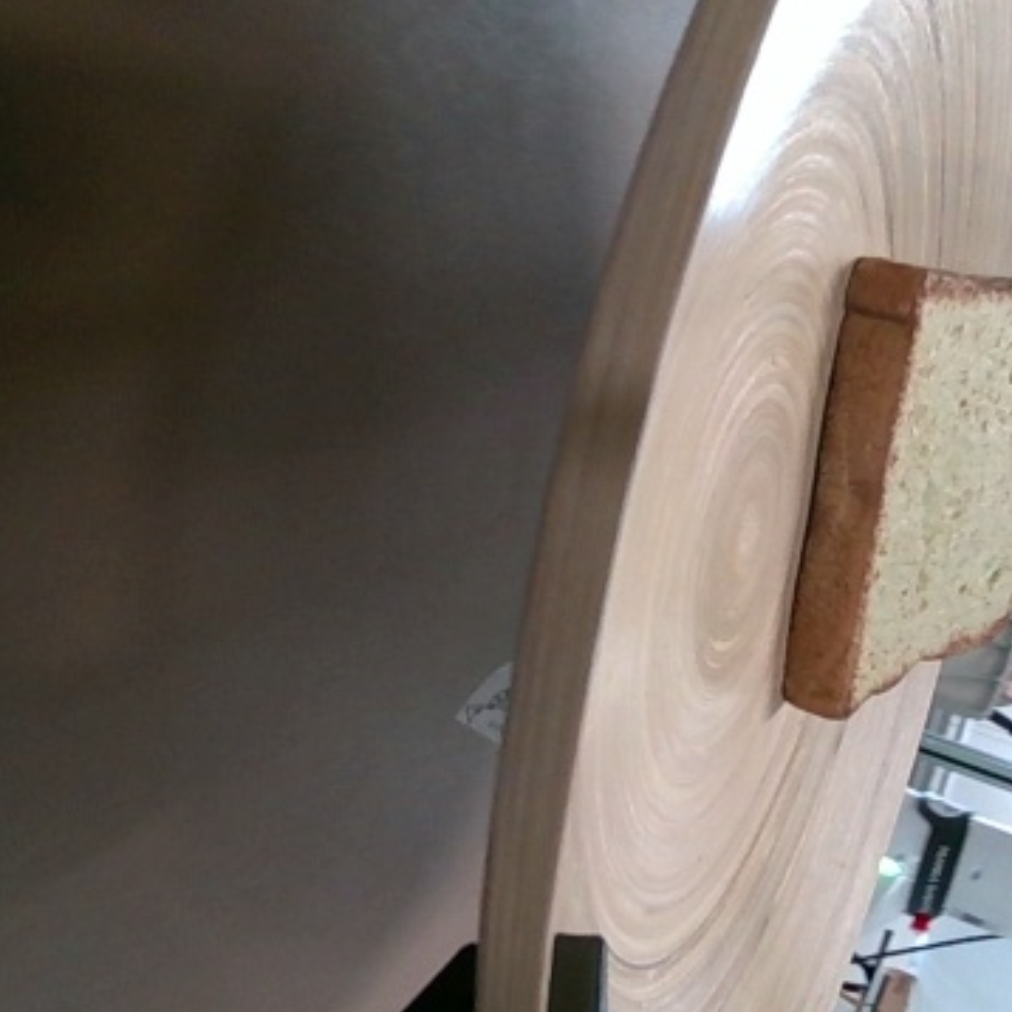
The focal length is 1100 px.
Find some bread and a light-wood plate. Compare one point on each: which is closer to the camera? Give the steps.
Bread: pixel (965, 377), depth ≈ 22.7 cm
Light-wood plate: pixel (852, 100), depth ≈ 18.2 cm
Compare the depths: 18.2 < 22.7
Closer to the camera: light-wood plate
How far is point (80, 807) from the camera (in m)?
0.198
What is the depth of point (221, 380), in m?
0.199
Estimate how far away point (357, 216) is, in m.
0.220
